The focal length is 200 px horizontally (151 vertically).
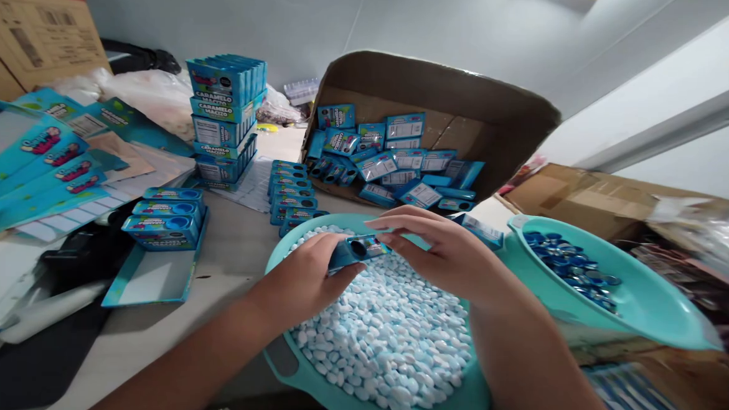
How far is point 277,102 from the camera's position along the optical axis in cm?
65.6

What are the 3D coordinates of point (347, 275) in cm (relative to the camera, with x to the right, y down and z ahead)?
(-2.0, 10.2, 22.1)

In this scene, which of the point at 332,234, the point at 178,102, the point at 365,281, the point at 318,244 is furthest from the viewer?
the point at 178,102

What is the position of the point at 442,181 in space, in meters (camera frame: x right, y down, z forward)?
(0.204, -0.088, 0.639)

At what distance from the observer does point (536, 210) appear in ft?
4.804

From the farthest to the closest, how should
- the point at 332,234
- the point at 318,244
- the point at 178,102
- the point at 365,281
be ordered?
1. the point at 178,102
2. the point at 365,281
3. the point at 332,234
4. the point at 318,244

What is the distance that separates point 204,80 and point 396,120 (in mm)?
463

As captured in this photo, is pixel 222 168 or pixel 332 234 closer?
pixel 332 234

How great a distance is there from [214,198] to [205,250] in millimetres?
162

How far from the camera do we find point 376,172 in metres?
0.569

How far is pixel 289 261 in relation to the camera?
0.634ft

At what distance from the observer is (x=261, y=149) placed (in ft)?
2.141

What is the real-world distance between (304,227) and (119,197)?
11.93 inches

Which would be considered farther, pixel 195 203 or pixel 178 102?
pixel 178 102

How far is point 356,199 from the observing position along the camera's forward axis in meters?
0.551

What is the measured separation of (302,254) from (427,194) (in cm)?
44.2

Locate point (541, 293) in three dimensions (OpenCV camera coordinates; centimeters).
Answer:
(32.6, 22.9, 50.9)

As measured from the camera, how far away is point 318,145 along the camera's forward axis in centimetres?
45.9

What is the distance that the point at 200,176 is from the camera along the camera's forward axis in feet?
1.176

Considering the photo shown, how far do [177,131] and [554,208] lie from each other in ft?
5.704

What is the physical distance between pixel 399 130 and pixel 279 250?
0.530 metres

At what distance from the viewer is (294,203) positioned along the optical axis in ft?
1.142
